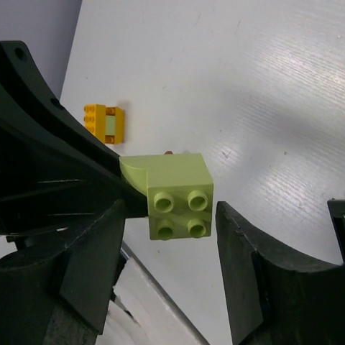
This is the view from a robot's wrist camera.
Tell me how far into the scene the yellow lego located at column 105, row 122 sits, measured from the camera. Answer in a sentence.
From where the picture was taken, the yellow lego located at column 105, row 122 is about 0.457 meters away.
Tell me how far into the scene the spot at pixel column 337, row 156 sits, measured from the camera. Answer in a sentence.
From where the picture was taken, the spot at pixel column 337, row 156 is about 0.266 meters away.
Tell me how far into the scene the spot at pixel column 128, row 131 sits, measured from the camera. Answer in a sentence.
From where the picture was taken, the spot at pixel column 128, row 131 is about 0.478 meters away.
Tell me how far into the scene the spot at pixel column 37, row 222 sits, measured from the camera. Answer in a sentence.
From where the picture was taken, the spot at pixel column 37, row 222 is about 0.162 meters away.
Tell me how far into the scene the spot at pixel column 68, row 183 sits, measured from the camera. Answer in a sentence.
From where the picture was taken, the spot at pixel column 68, row 183 is about 0.149 meters away.
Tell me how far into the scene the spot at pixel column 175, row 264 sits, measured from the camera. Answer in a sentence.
From where the picture was taken, the spot at pixel column 175, row 264 is about 0.424 meters away.
